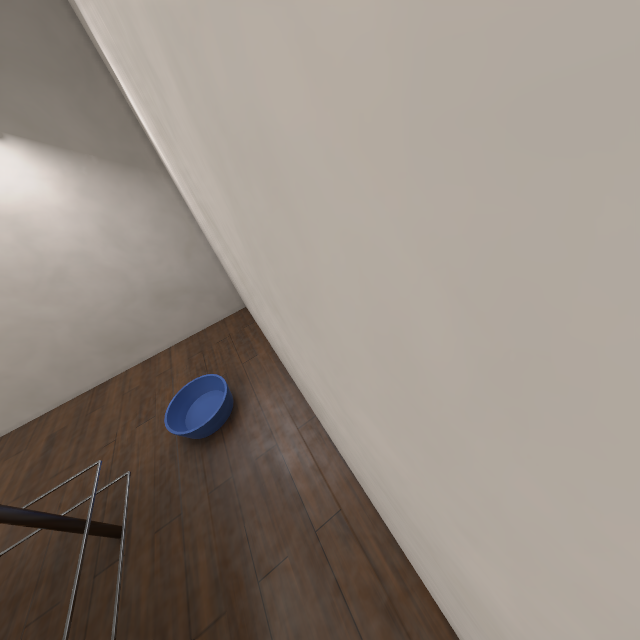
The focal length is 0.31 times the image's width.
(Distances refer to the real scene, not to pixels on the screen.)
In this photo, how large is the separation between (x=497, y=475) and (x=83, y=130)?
2321 mm

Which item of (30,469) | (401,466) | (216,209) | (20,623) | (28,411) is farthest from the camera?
(28,411)

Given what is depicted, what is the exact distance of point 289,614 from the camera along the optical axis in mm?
849

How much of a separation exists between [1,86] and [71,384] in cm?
201.6

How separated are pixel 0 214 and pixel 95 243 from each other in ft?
1.367

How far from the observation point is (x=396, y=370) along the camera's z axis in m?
0.115

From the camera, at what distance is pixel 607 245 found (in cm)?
3.3

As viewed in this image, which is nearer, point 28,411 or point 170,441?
point 170,441

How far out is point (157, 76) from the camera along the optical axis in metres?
0.243

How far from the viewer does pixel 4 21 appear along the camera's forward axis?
111.1cm

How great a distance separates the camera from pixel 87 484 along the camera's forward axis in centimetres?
141.7

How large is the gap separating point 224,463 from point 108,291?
63.99 inches

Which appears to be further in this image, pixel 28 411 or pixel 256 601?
pixel 28 411

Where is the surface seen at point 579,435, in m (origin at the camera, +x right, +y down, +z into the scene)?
(0.058, 0.026, 0.051)

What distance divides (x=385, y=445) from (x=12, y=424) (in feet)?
10.569

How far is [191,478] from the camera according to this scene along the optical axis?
1294mm

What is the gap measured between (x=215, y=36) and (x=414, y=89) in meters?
0.113

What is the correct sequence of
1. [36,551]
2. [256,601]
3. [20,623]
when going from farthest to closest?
[36,551] → [20,623] → [256,601]

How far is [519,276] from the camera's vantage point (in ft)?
0.149

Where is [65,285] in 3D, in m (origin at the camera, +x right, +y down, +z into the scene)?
(-1.861, -0.252, 1.671)

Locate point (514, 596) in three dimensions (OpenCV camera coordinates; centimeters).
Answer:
(11.5, 16.4, 13.6)

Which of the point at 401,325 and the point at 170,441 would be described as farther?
the point at 170,441

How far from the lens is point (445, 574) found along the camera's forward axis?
310 mm
